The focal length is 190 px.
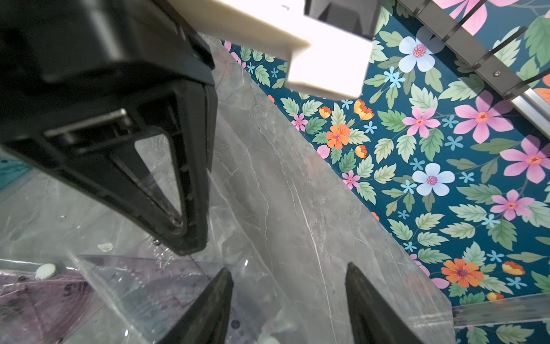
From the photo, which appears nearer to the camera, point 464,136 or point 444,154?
point 464,136

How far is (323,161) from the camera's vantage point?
0.626m

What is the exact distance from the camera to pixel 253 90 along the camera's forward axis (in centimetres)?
62.6

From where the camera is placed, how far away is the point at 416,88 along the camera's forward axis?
0.444m

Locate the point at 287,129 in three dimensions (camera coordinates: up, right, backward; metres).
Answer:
(0.113, 0.012, -0.609)

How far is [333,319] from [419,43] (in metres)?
0.548

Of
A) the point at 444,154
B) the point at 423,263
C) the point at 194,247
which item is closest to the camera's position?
the point at 194,247

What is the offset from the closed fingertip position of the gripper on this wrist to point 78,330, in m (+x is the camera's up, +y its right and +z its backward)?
(-0.100, -0.205, -0.096)

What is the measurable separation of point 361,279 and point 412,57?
51.3 centimetres

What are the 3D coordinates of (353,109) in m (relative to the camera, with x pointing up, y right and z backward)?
(0.150, 0.194, -0.534)

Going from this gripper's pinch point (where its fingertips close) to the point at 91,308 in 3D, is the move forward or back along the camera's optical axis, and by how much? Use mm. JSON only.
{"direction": "forward", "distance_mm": 108}

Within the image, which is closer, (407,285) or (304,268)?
(304,268)

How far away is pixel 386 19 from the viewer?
17.06 inches

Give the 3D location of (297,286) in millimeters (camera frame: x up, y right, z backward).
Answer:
(-195, 24, -338)

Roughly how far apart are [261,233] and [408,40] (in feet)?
1.632

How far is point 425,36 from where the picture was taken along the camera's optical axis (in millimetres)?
408

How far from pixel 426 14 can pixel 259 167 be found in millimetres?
439

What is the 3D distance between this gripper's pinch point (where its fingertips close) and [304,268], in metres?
0.301

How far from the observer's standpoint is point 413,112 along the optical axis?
18.24 inches

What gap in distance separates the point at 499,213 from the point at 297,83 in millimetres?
612

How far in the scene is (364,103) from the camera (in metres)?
0.513

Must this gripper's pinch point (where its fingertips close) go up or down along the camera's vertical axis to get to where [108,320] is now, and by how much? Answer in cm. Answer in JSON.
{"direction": "down", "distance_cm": 10.1}

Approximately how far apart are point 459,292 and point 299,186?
51.8 cm

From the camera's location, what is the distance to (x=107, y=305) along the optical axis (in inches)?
8.32

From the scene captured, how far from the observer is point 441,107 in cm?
43.2

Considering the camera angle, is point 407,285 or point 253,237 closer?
point 253,237

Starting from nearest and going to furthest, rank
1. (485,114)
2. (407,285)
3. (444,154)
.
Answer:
1. (485,114)
2. (444,154)
3. (407,285)
